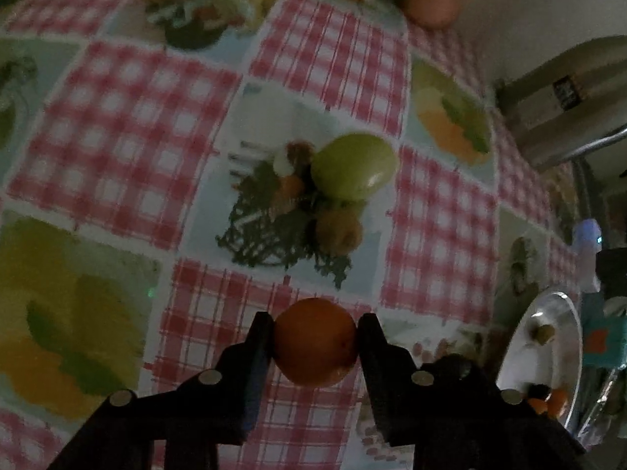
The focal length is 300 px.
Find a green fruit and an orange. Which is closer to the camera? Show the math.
Green fruit: at (355, 165), depth ≈ 15.8 cm
Orange: at (313, 332), depth ≈ 10.5 cm
Depths: 10.5 < 15.8
Closer to the camera: orange
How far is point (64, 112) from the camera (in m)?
0.130
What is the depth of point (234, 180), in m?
0.166
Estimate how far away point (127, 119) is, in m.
0.146
